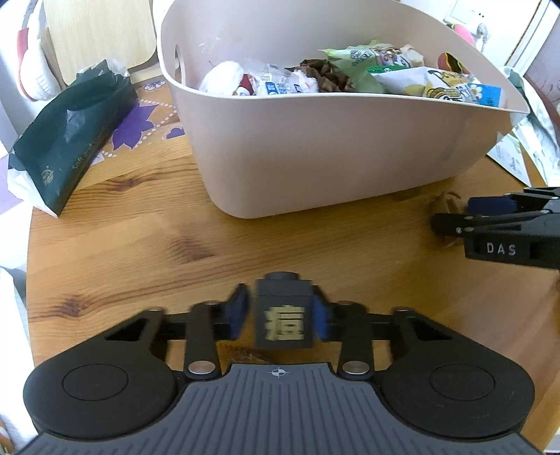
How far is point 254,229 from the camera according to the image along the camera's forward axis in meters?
0.192

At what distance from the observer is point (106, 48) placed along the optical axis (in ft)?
0.670

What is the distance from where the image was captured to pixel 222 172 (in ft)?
0.421

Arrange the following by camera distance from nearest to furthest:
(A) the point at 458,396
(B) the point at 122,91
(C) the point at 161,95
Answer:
(A) the point at 458,396
(B) the point at 122,91
(C) the point at 161,95

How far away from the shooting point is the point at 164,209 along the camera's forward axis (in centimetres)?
19.3

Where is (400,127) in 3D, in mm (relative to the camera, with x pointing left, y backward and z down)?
(-59, -112, -50)

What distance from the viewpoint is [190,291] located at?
0.169 metres

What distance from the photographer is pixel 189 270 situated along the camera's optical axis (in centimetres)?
17.6

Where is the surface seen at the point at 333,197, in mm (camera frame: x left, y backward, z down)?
(-38, -181, -23)

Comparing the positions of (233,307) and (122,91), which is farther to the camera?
(122,91)

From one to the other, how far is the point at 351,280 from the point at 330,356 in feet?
0.184

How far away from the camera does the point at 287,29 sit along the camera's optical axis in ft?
0.709

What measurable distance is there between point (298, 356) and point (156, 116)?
257mm

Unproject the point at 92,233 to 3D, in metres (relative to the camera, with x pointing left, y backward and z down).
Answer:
(0.156, -0.178, 0.002)

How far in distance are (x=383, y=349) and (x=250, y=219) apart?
134mm

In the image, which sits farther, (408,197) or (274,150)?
(408,197)

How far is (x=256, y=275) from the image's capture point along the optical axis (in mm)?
178

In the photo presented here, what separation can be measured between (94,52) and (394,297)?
409mm

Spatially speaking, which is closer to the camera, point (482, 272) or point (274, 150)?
point (274, 150)

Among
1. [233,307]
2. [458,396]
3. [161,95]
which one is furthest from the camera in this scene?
[161,95]

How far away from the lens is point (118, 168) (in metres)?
0.205

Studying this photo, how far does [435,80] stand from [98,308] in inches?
12.12

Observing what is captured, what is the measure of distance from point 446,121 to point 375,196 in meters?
0.107
